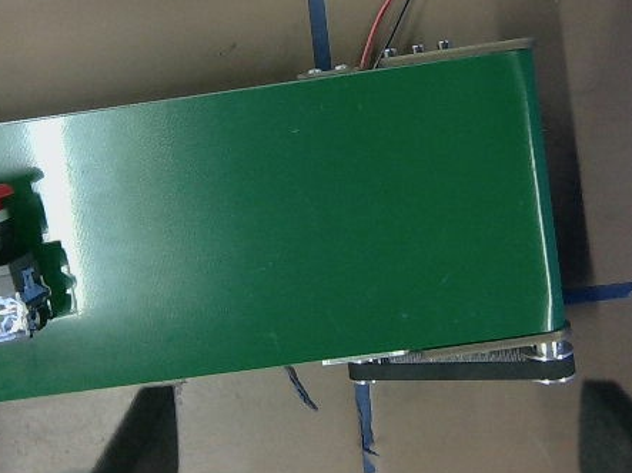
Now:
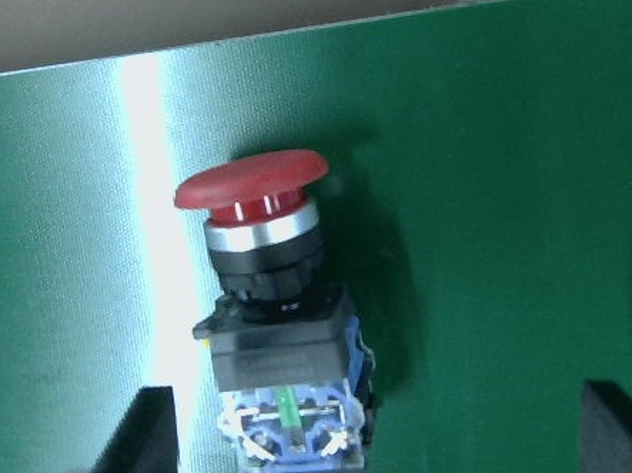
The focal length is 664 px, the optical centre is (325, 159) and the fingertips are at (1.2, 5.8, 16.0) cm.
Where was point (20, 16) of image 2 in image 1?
[25, 80]
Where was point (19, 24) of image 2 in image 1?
[24, 85]
